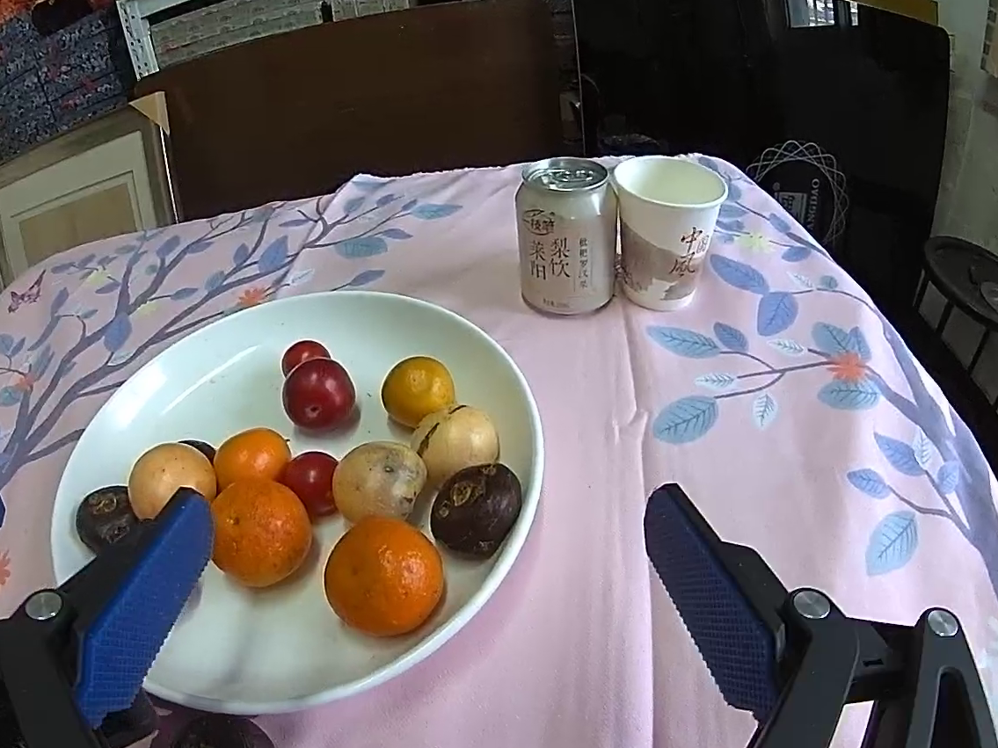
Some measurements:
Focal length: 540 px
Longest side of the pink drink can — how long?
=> about 10.3 centimetres
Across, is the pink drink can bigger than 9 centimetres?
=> no
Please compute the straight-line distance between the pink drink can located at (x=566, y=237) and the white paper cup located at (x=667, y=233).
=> about 6.2 centimetres
